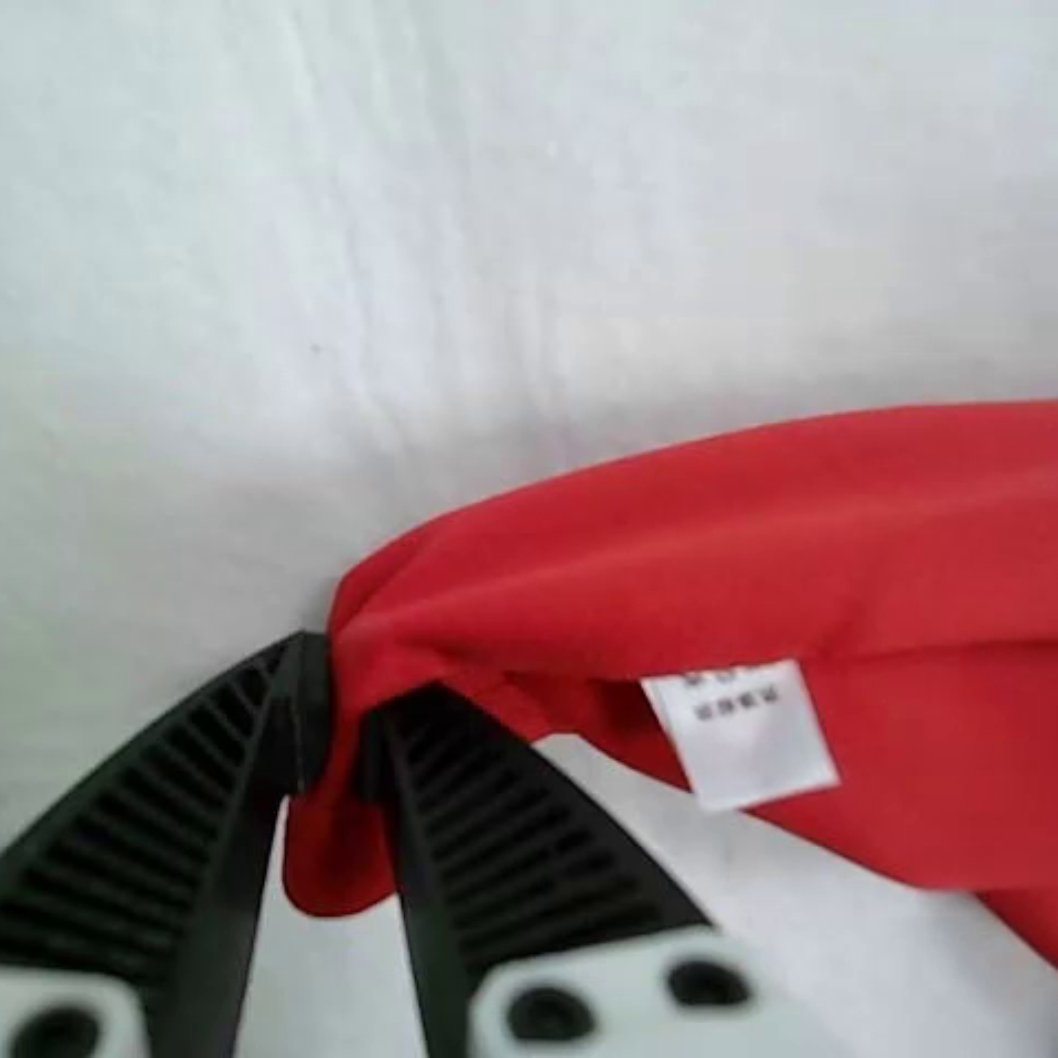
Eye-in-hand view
Where along the depth axis is the small white tag at (739, 726), counting from the camera, in mm? -> approx. 128 millimeters
Measure the width of the small white tag at (739, 726) from the image. I need it in mm. -> approx. 19 millimeters
